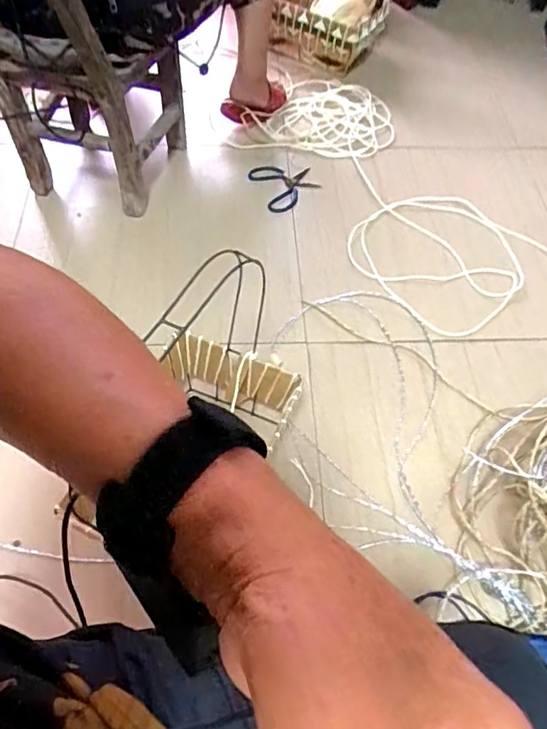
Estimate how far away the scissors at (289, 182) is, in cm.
127.9
